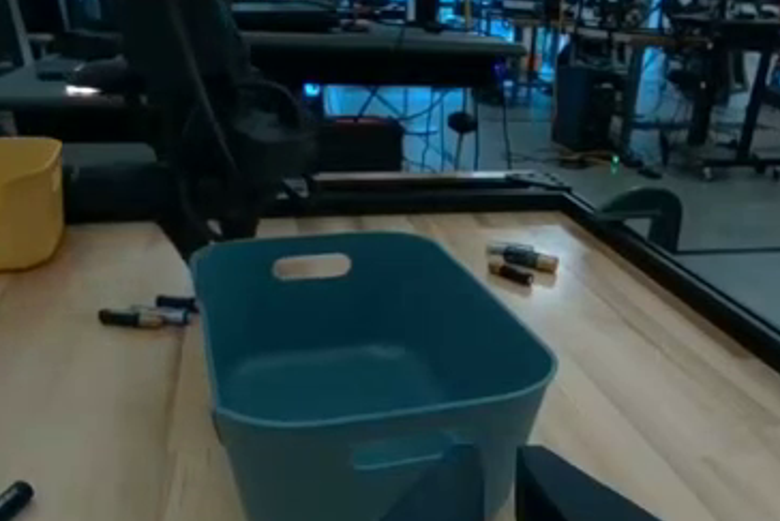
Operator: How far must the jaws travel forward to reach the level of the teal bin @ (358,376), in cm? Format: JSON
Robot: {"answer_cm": 30.2}
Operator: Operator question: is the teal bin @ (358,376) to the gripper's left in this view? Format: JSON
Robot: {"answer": true}
